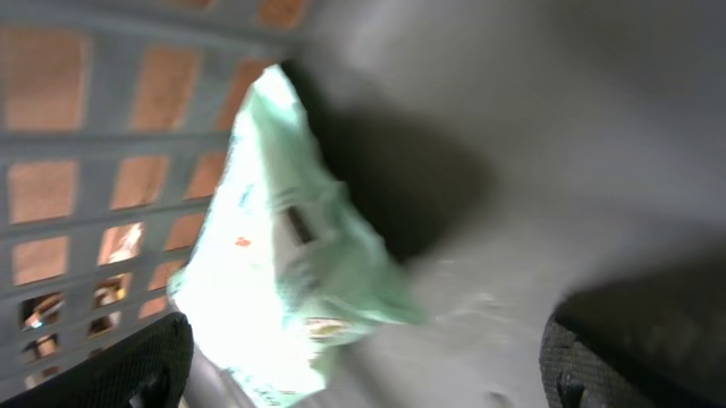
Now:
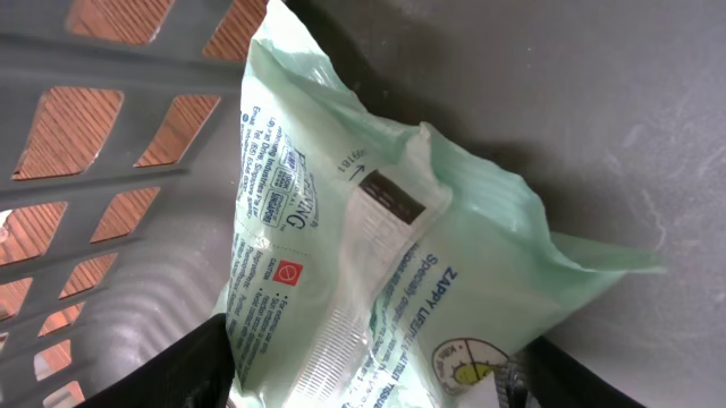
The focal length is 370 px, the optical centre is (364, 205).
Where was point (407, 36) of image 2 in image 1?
[385, 105]
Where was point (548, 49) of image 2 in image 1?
[483, 111]
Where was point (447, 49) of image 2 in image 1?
[412, 113]
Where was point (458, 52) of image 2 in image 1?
[420, 115]
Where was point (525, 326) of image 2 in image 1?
moved
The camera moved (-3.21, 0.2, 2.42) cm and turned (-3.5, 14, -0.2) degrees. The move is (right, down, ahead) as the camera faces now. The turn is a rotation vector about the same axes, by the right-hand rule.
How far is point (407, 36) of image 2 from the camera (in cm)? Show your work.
Same point in image 1: (385, 105)
Lens distortion: small
Corrected for the turn = (385, 105) rotated by (3.5, -14, 0.2) degrees = (294, 78)
Parallax in x = 294 - 407 = -113 px
Pixels from centre = 294 - 364 = -70 px
Depth = (focal length * move right - pixels from centre * move ahead) / parallax = (370 * (-3.21) - (-70) * 2.42) / (-113) = (-1187.7 - (-169.4)) / (-113) = -1018.3 / (-113) = 9.0 cm
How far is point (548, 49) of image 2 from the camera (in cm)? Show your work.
Same point in image 1: (483, 111)
Lens distortion: small
Corrected for the turn = (483, 111) rotated by (3.5, -14, 0.2) degrees = (390, 92)
Parallax in x = 390 - 548 = -158 px
Pixels from centre = 390 - 364 = 26 px
Depth = (focal length * move right - pixels from centre * move ahead) / parallax = (370 * (-3.21) - 26 * 2.42) / (-158) = (-1187.7 - 62.92) / (-158) = -1250.62 / (-158) = 7.9 cm
